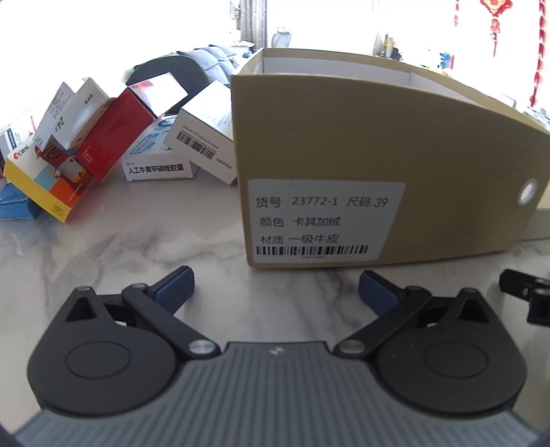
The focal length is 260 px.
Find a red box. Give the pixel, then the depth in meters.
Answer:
(113, 134), 0.197 meters

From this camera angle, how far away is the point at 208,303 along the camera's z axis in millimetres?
142

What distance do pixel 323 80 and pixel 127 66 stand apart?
1.32 m

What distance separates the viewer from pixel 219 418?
0.04 meters

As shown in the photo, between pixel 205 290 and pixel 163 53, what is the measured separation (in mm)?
1761

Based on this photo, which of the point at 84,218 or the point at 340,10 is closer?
the point at 84,218

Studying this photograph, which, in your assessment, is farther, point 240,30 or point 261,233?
point 240,30

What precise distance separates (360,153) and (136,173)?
22.5 cm

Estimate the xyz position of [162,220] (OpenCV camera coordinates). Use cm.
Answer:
(-9.5, 0.7, 19.8)

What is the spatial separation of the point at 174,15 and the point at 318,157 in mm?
2046

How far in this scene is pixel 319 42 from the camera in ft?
12.09

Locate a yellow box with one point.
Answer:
(38, 186)

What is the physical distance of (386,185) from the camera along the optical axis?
0.12m

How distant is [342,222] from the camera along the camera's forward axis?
5.23 inches

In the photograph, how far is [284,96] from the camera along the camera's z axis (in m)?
0.09

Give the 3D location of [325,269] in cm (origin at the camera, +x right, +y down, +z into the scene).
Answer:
(3.2, 3.7, 16.4)

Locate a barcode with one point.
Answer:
[196,145]

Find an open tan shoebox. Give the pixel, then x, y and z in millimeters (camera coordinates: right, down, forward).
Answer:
(361, 138), at (36, -32, 103)

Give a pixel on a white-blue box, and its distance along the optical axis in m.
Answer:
(158, 162), 0.231 m

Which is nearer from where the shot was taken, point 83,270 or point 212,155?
point 83,270

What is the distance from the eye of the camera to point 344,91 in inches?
3.55

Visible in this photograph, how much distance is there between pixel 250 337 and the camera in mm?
126
